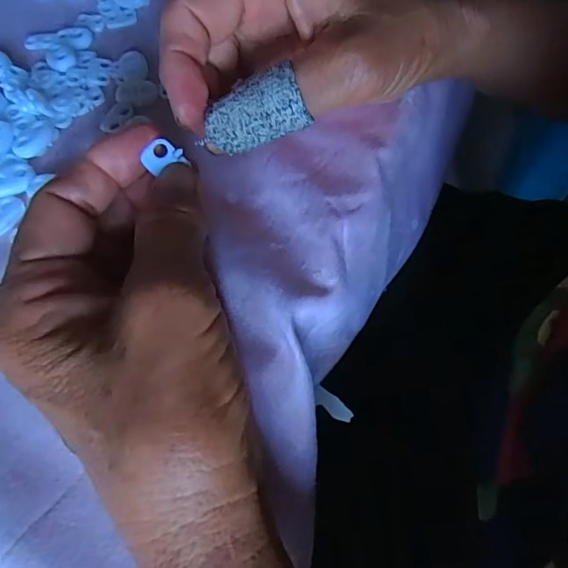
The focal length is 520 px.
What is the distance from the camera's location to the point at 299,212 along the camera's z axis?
0.231 metres

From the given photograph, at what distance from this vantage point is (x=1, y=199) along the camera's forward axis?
249 mm

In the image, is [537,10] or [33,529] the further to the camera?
[537,10]

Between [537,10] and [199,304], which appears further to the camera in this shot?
[537,10]

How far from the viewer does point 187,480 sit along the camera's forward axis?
0.137m

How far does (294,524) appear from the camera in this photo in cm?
21.9

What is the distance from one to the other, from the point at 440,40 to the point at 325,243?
9.8 cm

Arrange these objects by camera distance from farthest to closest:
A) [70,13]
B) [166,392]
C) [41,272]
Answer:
[70,13] > [41,272] > [166,392]

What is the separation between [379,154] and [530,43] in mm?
86

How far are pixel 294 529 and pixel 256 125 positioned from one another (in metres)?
0.157

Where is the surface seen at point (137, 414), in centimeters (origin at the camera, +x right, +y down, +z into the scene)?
(-3.6, 3.1, 13.8)

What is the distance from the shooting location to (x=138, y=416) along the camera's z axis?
0.138 metres

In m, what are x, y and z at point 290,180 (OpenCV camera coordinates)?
(0.003, -0.050, 0.236)

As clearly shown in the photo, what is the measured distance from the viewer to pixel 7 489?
0.667 feet

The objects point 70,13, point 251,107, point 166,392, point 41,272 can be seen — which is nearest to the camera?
point 166,392

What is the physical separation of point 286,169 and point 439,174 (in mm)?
103

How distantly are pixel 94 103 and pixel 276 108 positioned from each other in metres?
0.138

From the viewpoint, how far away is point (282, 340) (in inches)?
8.35

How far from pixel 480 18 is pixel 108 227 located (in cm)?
17.6

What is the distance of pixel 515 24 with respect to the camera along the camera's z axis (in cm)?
21.2

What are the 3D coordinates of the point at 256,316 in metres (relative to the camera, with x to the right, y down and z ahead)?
(-0.010, 0.011, 0.214)

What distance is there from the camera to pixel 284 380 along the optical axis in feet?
0.696
